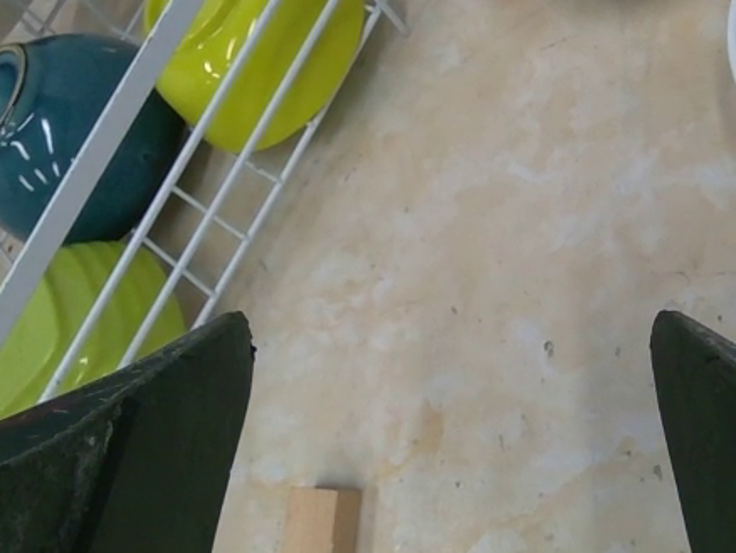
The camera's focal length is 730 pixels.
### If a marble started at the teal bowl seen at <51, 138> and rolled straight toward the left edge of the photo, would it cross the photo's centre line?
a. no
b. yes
a

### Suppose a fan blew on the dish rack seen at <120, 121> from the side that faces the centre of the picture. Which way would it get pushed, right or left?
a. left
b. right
a

